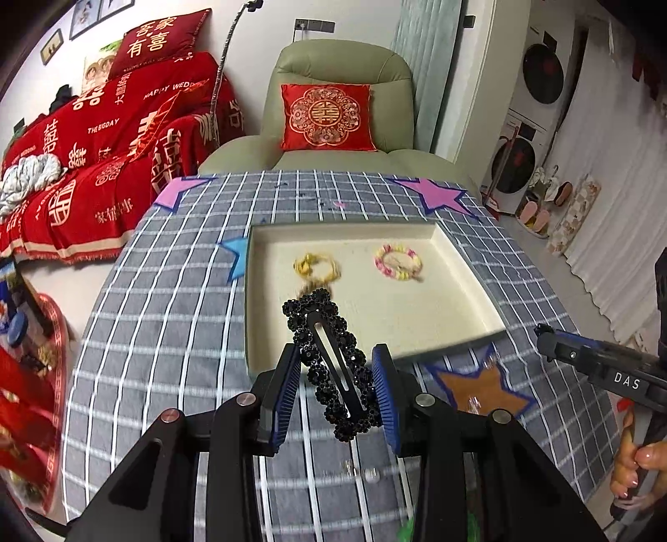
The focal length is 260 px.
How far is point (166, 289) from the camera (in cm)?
27.6
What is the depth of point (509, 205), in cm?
173.5
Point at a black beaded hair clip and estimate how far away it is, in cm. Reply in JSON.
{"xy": [353, 416], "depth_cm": 10.5}
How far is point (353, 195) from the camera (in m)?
0.480
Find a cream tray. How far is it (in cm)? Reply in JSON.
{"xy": [438, 313], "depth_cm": 30.0}
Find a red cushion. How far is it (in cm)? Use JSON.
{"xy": [329, 117], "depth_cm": 93.1}
